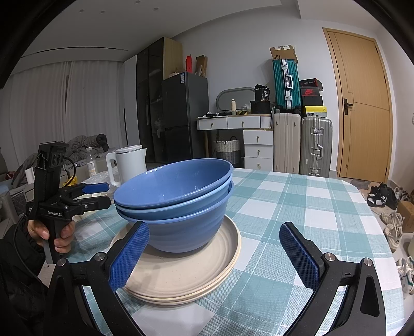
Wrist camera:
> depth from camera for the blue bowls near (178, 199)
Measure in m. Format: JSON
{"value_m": 0.13}
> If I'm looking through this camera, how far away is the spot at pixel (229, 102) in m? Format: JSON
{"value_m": 2.00}
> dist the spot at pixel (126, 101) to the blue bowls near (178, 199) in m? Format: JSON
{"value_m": 3.31}
